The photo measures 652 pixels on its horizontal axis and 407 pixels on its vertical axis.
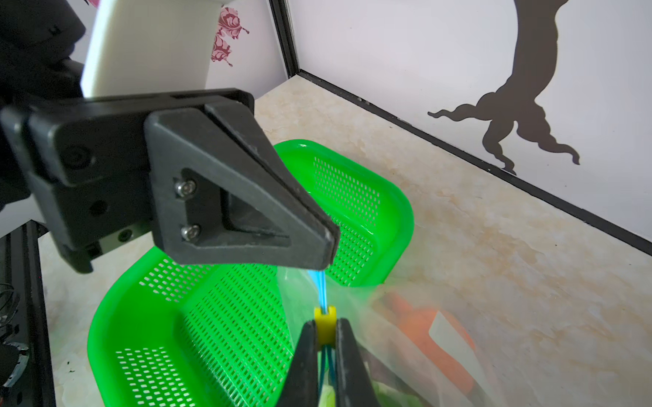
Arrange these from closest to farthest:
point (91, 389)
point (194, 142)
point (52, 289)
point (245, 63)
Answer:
point (194, 142), point (91, 389), point (52, 289), point (245, 63)

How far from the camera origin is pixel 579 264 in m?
0.347

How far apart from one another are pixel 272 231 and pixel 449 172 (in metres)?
0.433

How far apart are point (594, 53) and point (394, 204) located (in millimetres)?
307

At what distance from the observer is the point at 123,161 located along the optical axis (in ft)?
0.295

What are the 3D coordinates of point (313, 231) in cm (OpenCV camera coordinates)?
(-0.5, 0.9, 9.1)

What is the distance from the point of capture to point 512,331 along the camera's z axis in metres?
0.317

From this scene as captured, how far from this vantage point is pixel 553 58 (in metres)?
0.335

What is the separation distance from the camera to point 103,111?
8.2cm

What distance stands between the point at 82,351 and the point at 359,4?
0.738 metres

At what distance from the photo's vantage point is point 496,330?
0.320 metres

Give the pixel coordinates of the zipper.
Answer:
(322, 288)

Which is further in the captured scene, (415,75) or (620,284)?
(415,75)

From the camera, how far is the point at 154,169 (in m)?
0.097

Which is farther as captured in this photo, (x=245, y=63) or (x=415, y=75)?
(x=245, y=63)

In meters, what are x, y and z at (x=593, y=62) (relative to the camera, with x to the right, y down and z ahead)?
(0.343, -0.169, 0.310)

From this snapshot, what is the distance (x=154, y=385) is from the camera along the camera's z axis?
11.43 inches

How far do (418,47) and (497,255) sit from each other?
0.366 meters
